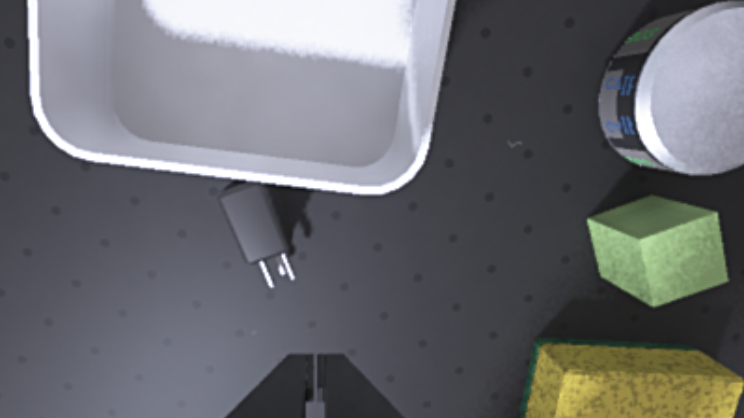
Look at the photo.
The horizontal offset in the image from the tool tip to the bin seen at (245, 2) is 1.5 inches left.
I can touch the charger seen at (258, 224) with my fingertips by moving 1.2 inches left, 0.4 inches up and 3.7 inches forward.
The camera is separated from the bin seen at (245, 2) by 8.3 inches.
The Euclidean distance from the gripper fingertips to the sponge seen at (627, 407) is 8.9 inches.
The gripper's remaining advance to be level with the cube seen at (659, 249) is 3.4 inches.
